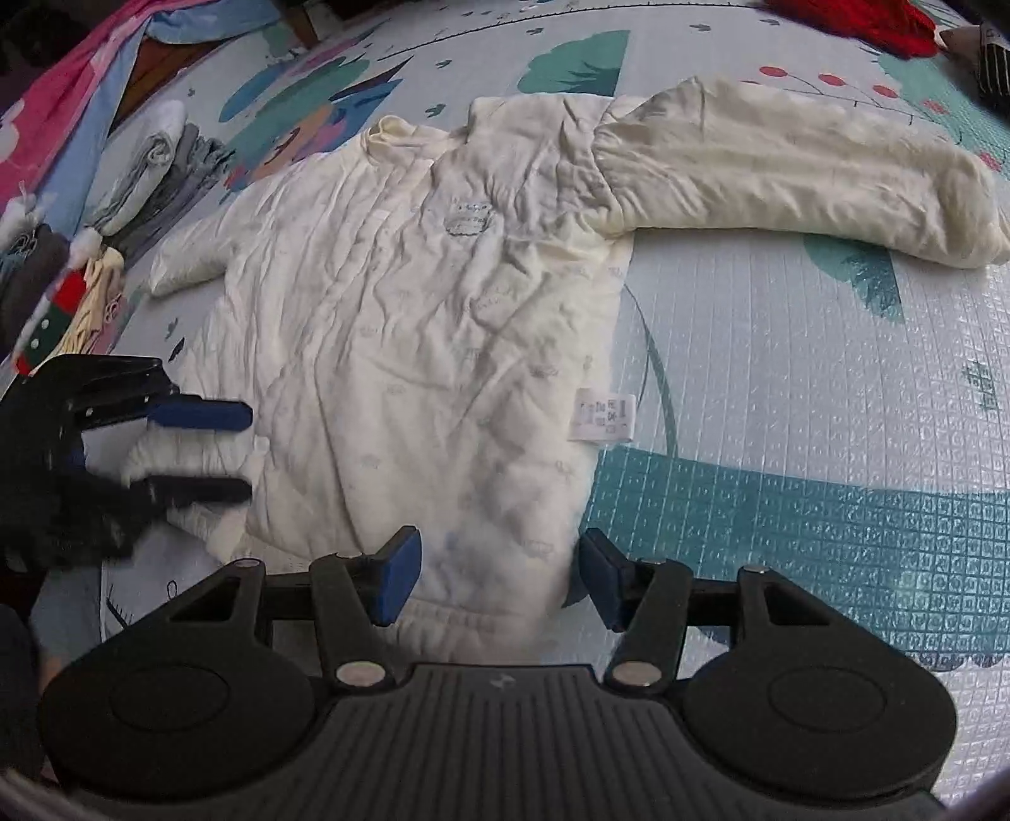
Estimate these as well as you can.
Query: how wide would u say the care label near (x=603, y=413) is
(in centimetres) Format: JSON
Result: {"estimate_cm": 2.4}
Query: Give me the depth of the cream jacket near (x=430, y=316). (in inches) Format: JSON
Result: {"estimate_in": 8.2}
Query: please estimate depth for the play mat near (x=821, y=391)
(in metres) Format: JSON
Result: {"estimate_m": 0.154}
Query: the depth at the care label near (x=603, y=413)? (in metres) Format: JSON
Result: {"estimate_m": 0.180}
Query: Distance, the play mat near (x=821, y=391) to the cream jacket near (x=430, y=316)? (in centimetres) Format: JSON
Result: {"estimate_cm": 17.0}
